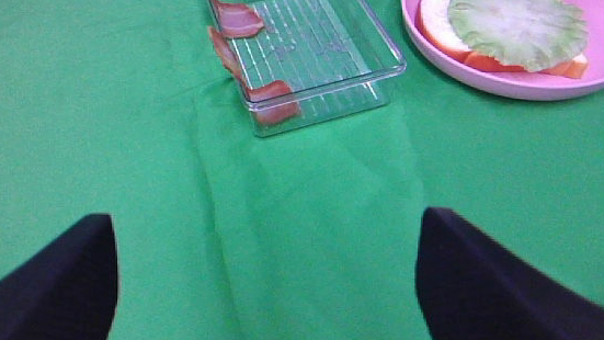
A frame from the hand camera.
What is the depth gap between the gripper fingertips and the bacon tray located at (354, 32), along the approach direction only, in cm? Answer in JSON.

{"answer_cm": 40.3}

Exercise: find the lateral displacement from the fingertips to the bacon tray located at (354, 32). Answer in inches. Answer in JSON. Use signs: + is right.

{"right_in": 3.6}

